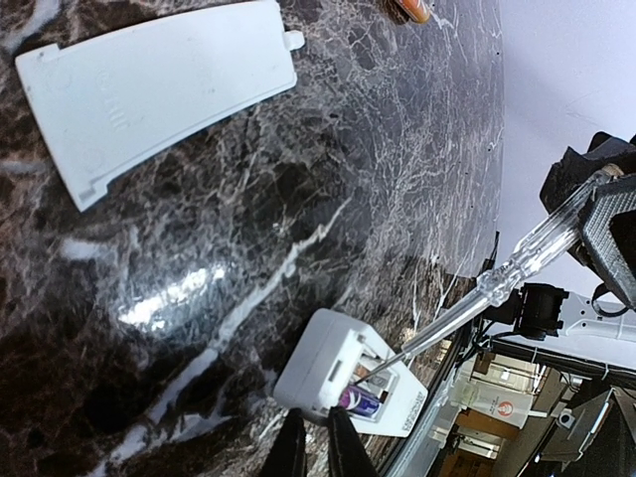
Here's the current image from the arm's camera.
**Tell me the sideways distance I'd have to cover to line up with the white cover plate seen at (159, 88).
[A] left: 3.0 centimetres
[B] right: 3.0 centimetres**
[A]

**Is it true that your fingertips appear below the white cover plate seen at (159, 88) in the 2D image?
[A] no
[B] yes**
[B]

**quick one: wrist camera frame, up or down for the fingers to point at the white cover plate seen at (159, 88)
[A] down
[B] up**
[B]

